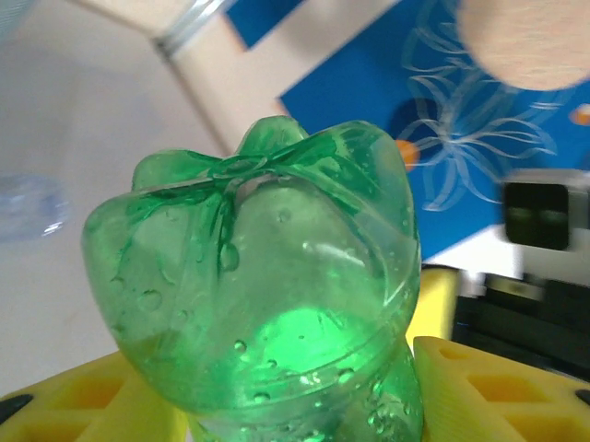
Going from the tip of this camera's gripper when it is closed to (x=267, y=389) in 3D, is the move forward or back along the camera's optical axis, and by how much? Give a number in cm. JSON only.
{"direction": "back", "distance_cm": 3.5}

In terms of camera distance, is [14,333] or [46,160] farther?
[46,160]

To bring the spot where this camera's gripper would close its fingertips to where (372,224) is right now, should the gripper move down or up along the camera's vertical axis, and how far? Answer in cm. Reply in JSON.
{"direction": "up", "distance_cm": 3.4}

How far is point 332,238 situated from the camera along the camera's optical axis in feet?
0.20

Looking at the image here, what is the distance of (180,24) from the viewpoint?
2.390 ft

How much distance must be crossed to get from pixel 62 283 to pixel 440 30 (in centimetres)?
65.0

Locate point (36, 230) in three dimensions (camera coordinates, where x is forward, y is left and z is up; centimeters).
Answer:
(30.8, 22.2, -0.9)

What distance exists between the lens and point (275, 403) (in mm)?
60

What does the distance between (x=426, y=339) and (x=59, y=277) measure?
0.32 m

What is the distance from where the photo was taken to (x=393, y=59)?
0.63 metres

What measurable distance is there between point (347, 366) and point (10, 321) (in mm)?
291

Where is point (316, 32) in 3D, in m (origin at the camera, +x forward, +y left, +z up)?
(0.669, -0.039, 0.349)

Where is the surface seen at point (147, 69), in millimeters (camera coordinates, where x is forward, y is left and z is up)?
(621, 255, 261)

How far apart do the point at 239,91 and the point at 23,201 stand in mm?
505

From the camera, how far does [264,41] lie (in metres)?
0.70

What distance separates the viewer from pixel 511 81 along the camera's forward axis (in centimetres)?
58.1

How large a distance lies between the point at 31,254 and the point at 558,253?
0.38 meters

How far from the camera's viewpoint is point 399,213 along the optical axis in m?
0.08

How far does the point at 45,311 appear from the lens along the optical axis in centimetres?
27.9

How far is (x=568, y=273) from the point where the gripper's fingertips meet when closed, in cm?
18.9

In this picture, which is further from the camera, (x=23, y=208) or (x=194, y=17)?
(x=194, y=17)

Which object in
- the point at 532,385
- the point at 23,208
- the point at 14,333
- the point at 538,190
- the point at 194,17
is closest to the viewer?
the point at 532,385

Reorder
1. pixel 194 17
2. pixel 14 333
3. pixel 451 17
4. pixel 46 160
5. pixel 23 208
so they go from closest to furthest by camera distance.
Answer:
pixel 14 333 → pixel 23 208 → pixel 46 160 → pixel 451 17 → pixel 194 17

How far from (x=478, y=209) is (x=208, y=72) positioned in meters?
0.59

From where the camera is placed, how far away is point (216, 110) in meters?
0.76

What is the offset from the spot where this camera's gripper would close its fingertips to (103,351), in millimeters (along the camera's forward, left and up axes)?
(206, 162, -74)

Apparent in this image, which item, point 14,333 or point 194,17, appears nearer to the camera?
point 14,333
